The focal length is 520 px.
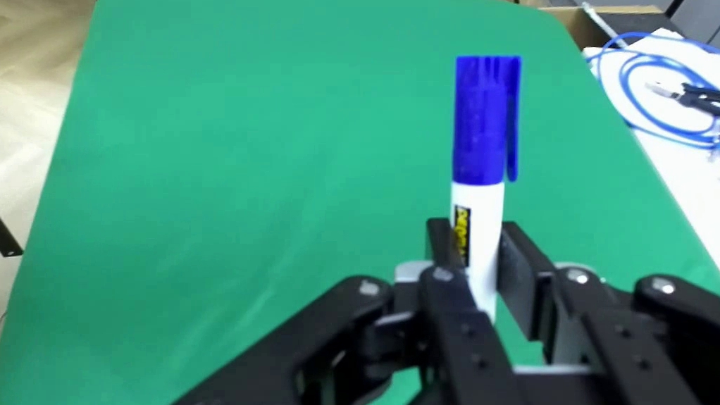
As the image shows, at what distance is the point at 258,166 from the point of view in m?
0.556

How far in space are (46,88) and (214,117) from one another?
136.2 cm

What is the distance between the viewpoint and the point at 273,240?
503mm

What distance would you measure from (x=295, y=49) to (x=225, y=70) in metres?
0.099

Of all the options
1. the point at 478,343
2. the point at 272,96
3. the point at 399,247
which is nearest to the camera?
the point at 478,343

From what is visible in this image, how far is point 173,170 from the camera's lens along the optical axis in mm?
538

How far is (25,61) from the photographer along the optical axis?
1.719 metres

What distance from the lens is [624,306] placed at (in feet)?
0.388

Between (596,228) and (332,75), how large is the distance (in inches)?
14.52

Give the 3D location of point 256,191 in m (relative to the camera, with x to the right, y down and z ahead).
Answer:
(-0.106, -0.012, 0.535)

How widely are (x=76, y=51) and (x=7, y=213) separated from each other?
2.228 ft

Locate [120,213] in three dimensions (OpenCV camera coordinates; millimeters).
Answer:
(-224, 10, 499)

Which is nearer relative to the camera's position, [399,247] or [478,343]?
[478,343]

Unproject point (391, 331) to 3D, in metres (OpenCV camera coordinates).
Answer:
(0.007, 0.030, 0.119)

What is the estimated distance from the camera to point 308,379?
3.80 inches

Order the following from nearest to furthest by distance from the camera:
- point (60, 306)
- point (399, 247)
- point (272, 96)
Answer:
point (60, 306)
point (399, 247)
point (272, 96)

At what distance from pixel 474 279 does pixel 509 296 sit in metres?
0.012

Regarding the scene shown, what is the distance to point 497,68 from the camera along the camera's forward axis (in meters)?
0.152

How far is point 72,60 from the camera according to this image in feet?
5.729

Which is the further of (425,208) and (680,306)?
(425,208)

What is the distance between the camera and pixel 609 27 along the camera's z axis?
4.304ft

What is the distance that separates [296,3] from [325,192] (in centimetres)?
34.9

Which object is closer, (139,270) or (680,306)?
(680,306)
